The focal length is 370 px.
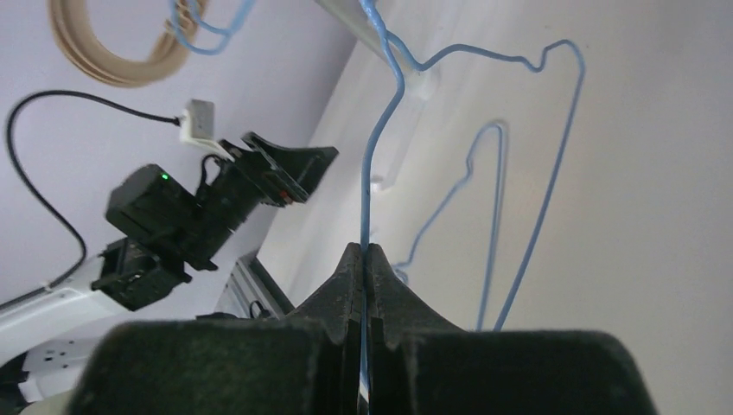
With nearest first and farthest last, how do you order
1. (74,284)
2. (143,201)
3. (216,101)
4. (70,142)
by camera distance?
(143,201) < (74,284) < (70,142) < (216,101)

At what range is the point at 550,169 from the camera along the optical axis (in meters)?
0.394

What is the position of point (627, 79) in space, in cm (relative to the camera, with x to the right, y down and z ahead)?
(25.4, -12.7, 36.3)

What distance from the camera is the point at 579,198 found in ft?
1.191

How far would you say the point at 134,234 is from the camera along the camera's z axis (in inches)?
14.91

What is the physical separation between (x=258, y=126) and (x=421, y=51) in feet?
1.291

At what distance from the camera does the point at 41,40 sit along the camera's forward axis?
1.920 ft

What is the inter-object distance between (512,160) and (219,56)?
1.973 ft

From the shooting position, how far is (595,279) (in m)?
0.330

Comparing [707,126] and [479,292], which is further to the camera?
[479,292]

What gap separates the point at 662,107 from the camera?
334mm

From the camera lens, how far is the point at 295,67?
2.690 feet

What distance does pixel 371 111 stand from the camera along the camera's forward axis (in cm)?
67.4

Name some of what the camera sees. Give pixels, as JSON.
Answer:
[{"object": "wire", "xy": [367, 162]}]

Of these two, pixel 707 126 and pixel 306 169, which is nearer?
pixel 707 126

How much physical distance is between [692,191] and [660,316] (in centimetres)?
10.4

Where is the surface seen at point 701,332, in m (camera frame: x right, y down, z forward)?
(0.243, 0.091, 0.271)

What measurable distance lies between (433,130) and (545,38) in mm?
180
